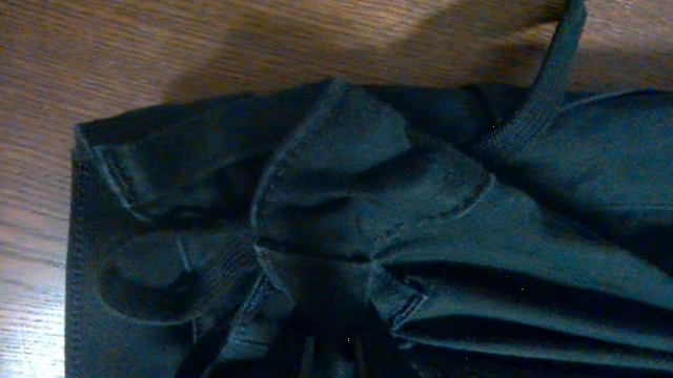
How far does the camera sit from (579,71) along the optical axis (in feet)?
0.380

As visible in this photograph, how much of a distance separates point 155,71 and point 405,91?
3.12 inches

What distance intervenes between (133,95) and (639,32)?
6.62 inches

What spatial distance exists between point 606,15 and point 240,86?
0.122 metres

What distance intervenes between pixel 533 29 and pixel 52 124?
0.521 ft

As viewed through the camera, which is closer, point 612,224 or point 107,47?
point 107,47

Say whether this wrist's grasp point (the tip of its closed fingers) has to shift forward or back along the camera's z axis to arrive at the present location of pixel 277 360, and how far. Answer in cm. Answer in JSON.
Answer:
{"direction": "back", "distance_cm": 3.6}

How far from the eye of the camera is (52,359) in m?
0.128

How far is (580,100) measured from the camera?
117 mm

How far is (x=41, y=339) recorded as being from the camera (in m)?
0.126

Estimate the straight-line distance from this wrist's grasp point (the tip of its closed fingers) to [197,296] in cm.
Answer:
4.9

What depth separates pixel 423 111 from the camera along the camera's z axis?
11.2cm

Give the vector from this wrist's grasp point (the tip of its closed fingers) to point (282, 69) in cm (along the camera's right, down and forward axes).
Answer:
(-1.7, -7.2, 1.3)

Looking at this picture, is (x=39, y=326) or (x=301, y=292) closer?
(x=301, y=292)

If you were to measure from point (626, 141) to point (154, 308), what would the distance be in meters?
0.175

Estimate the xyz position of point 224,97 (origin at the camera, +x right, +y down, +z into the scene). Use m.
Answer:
(-0.036, -0.029, 0.107)

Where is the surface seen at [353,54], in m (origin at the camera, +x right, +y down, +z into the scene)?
(0.005, -0.043, 0.109)

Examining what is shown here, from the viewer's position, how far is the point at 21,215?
4.49 inches

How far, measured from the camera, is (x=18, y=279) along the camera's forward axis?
11.9 cm

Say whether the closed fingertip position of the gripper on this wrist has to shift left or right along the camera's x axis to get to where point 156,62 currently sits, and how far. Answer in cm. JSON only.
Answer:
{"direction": "left", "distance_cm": 5.6}

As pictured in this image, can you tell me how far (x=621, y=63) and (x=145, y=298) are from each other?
18.1 cm

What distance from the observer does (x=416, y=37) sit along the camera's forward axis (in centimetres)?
10.9

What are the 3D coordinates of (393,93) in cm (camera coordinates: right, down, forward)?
(1.8, -3.1, 11.0)

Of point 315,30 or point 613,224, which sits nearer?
point 315,30

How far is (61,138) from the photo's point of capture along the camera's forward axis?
0.357ft
